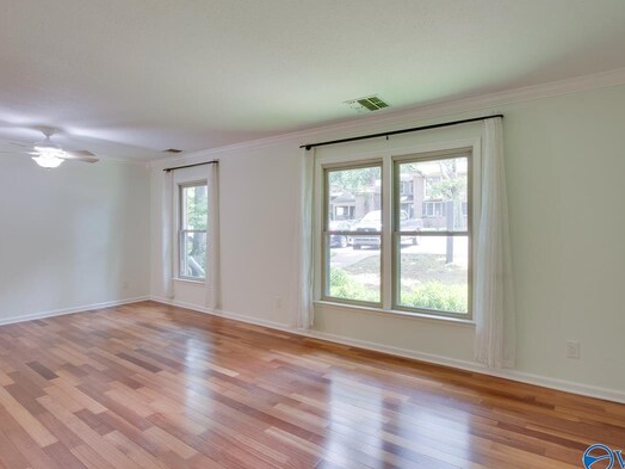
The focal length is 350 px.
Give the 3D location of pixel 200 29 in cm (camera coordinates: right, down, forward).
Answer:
(-67, -124, 213)

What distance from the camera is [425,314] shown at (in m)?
3.66

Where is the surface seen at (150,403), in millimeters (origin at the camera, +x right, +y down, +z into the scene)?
(-1246, 1306, 2760)

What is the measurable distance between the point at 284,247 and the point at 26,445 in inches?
120

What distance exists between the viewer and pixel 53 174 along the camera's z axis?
17.8 ft

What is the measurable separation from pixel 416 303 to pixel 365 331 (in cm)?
68

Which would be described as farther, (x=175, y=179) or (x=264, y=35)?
(x=175, y=179)

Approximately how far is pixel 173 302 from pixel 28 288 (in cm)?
204

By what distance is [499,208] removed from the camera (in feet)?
10.1

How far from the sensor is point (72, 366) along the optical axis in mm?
3488

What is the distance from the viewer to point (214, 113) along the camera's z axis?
3734 mm

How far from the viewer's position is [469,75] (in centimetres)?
278

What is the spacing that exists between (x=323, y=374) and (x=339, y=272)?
4.48 feet

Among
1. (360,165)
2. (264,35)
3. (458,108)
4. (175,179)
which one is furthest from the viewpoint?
(175,179)

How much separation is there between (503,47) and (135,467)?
3.45 metres

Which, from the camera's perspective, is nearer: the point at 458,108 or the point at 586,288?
the point at 586,288

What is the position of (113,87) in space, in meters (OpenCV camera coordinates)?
(-1.70, -1.26, 3.03)

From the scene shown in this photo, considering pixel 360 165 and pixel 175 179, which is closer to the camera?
pixel 360 165

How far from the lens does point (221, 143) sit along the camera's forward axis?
201 inches

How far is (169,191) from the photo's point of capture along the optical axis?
6.20 meters

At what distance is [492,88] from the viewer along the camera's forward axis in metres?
3.03

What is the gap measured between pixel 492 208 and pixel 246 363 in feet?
9.05

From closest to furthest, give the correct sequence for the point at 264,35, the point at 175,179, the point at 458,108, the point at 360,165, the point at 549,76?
the point at 264,35
the point at 549,76
the point at 458,108
the point at 360,165
the point at 175,179
